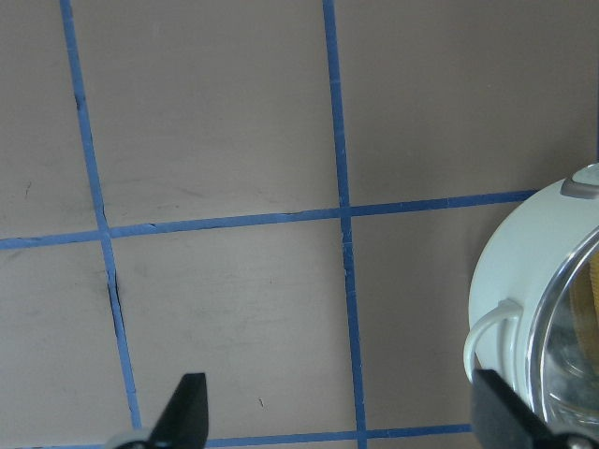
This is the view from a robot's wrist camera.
What is the distance between pixel x=1, y=329 and pixel x=486, y=29, measured point to point? (in centimeters) No need to be exact.
Answer: Approximately 56 centimeters.
How far is pixel x=1, y=329 from where the picture was taken? (in centimeters) No need to be exact.
Answer: Approximately 45 centimeters.
What is the depth value of pixel x=486, y=29? (in centimeters) No need to be exact.
Answer: Approximately 38 centimeters.
